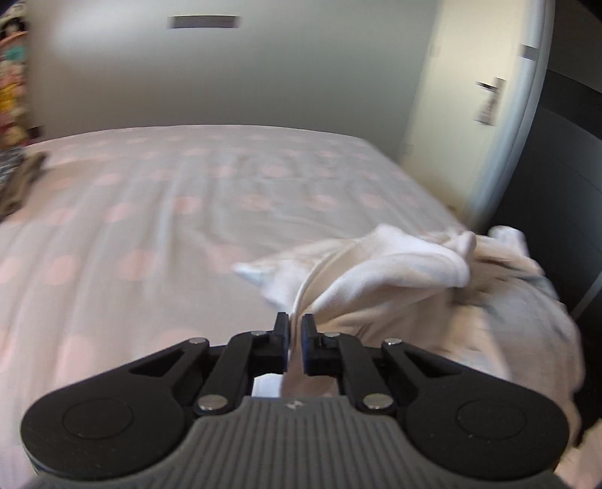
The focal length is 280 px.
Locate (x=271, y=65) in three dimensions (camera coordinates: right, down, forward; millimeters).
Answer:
(-171, -1239, 1589)

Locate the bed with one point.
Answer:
(169,210)

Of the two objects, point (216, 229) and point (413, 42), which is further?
point (413, 42)

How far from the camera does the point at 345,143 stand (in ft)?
3.62

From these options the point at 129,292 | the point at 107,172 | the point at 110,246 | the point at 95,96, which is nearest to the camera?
the point at 129,292

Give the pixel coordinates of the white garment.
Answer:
[395,271]

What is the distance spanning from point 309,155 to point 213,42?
1.27m

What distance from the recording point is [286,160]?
2.701 feet

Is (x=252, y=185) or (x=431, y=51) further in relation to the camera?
(x=431, y=51)

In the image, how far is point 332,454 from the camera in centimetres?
4.0

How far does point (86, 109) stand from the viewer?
53.08 inches

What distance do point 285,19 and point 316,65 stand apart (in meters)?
0.41

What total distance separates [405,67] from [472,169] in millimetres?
987

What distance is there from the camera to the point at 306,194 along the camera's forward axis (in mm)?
666

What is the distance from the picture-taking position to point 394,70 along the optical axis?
1.79 meters

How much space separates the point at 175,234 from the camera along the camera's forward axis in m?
0.47

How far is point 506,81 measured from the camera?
1147 mm

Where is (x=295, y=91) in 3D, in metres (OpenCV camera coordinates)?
(-0.015, -1.112, 1.745)

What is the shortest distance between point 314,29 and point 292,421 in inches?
83.32
